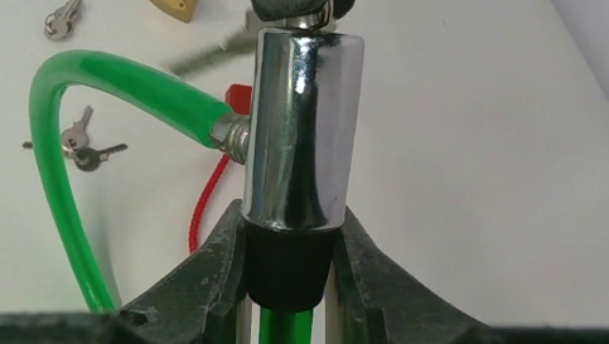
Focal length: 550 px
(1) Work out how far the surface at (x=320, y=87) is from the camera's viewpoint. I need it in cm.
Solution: roughly 10.2 centimetres
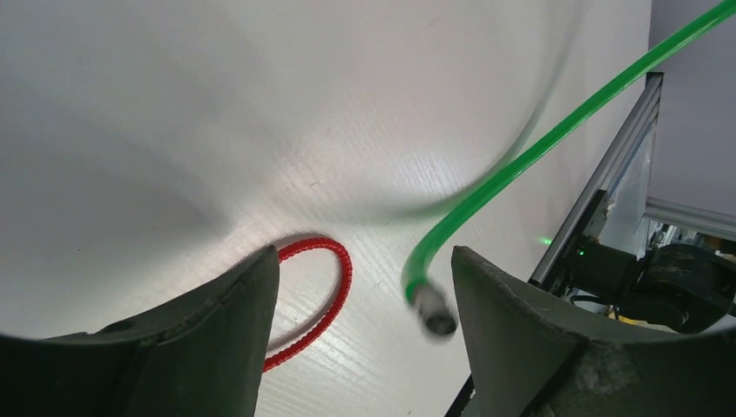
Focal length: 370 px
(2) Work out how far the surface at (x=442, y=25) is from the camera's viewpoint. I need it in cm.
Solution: roughly 20.3 centimetres
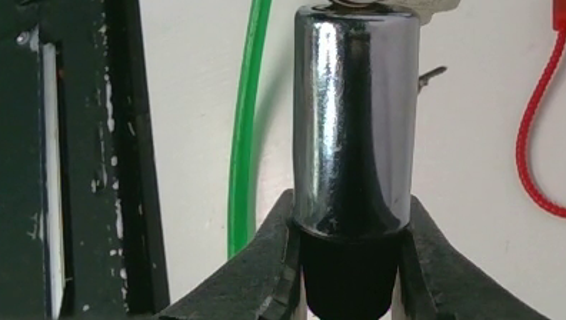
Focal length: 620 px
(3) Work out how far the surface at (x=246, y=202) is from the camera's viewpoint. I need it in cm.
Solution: roughly 39.8 centimetres
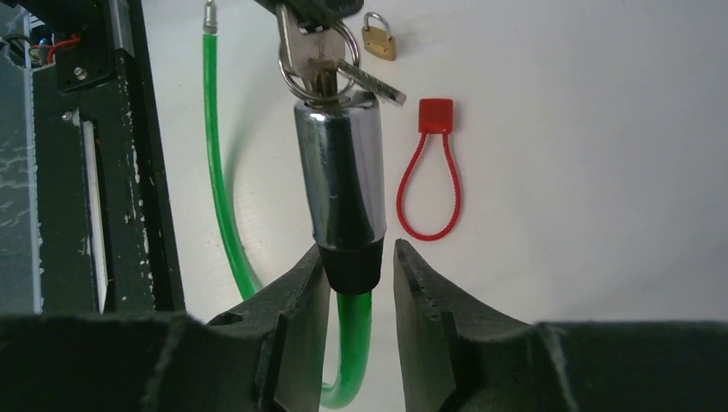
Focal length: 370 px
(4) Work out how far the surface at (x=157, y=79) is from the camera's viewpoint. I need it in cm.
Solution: roughly 43.6 centimetres
